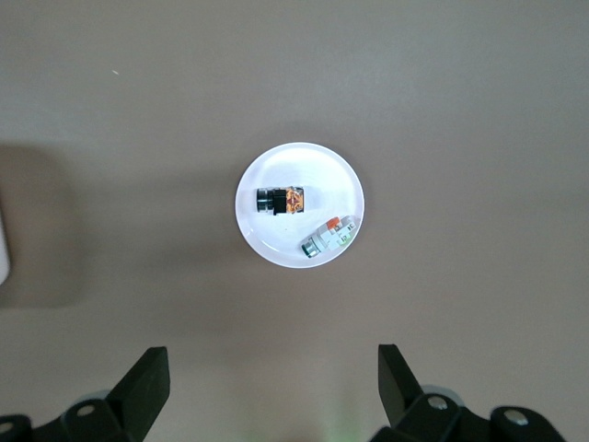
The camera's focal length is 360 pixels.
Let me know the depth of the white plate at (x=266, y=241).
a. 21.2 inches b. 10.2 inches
a
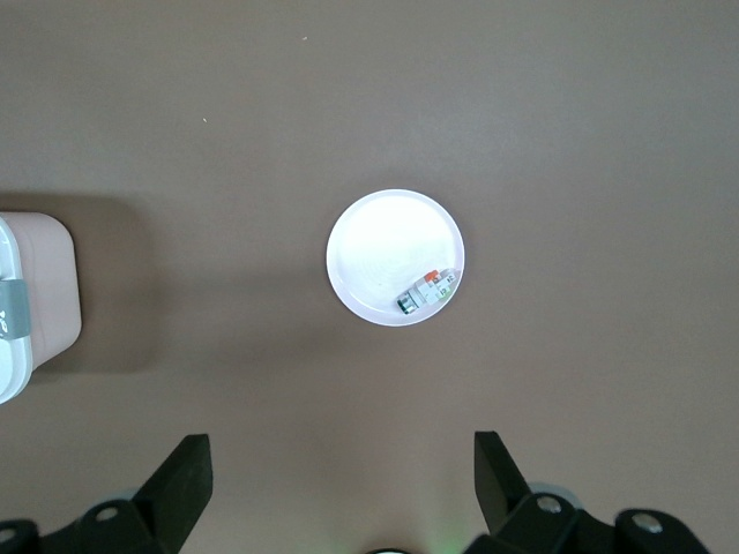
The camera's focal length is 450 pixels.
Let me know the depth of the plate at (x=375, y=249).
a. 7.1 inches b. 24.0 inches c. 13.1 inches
b
